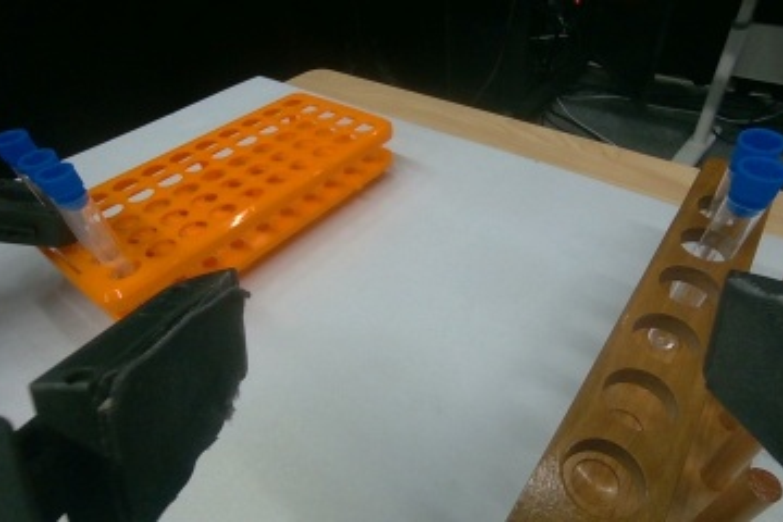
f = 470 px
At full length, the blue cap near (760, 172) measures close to 2.0 centimeters.
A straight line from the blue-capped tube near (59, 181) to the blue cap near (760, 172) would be 29.9 centimeters long.
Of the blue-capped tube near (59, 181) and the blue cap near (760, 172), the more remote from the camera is the blue-capped tube.
